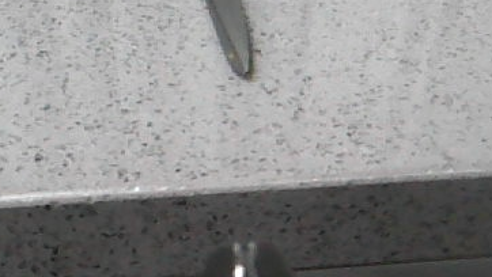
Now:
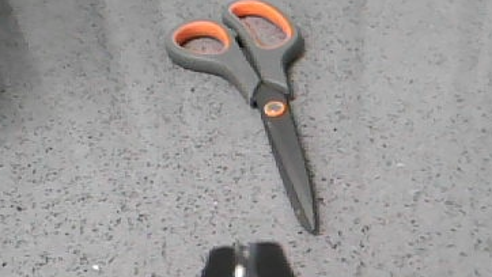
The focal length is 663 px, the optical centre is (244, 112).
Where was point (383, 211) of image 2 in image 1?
[329, 64]
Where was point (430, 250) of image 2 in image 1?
[379, 101]
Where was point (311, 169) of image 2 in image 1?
[250, 24]
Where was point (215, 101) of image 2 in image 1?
out of view
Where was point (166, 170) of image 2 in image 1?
[79, 14]
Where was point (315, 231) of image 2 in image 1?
[249, 78]
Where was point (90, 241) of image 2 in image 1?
out of view
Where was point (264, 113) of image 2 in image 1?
out of view
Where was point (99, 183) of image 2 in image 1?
out of view
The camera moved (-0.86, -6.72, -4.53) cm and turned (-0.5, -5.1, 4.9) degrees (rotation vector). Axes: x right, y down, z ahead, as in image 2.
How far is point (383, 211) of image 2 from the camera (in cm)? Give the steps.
Match in image 1: (329, 64)
Lens distortion: small
With the camera's turn undone = (329, 64) rotated by (0.5, 5.1, -4.9) degrees = (385, 48)
Parallax in y = 48 − 211 = -163 px
Pixels from centre = 48 − 112 = -64 px
Depth = (focal length × move down − pixels from centre × move ahead) ÷ parallax = (663 × (-6.72) − (-64) × (-4.53)) ÷ (-163) = (-4455.36 − 289.92) ÷ (-163) = -4745.28 ÷ (-163) = 29.1 cm
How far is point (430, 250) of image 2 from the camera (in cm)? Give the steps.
Match in image 1: (379, 101)
Lens distortion: small
With the camera's turn undone = (379, 101) rotated by (0.5, 5.1, -4.9) degrees = (440, 81)
Parallax in y = 81 − 250 = -169 px
Pixels from centre = 81 − 112 = -31 px
Depth = (focal length × move down − pixels from centre × move ahead) ÷ parallax = (663 × (-6.72) − (-31) × (-4.53)) ÷ (-169) = (-4455.36 − 140.43) ÷ (-169) = -4595.79 ÷ (-169) = 27.2 cm
